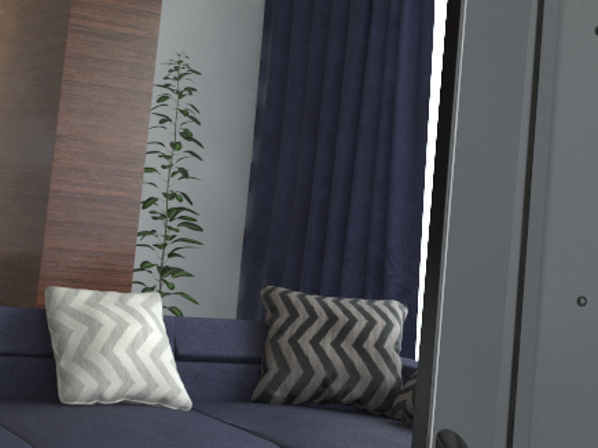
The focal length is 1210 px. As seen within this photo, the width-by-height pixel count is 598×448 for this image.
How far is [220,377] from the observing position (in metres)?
4.74

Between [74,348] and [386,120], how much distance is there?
2392mm

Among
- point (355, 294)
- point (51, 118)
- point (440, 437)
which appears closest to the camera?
point (440, 437)

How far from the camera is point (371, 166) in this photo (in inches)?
242

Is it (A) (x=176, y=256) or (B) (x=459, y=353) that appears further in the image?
(A) (x=176, y=256)

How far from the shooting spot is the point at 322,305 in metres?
4.86

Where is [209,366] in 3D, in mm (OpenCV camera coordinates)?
(-344, 537, 4715)

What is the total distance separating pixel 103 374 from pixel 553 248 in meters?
3.38

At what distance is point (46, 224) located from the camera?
5.37 metres

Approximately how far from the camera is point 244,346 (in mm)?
4835

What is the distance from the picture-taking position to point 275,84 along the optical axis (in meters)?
6.93

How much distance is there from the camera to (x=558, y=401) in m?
0.97

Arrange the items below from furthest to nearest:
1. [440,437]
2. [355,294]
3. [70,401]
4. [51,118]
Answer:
[355,294]
[51,118]
[70,401]
[440,437]

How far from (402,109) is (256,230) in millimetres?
1429

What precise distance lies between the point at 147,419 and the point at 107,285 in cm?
161

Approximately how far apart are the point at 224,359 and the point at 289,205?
208 centimetres

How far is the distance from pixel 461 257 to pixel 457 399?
0.35 feet

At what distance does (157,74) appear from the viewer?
22.2ft

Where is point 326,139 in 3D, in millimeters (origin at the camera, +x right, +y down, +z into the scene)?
(145, -448, 6440)

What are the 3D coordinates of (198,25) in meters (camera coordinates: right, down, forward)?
(-0.57, -1.14, 6.89)

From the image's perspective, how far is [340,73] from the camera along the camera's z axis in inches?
254

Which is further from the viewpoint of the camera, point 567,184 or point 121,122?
point 121,122
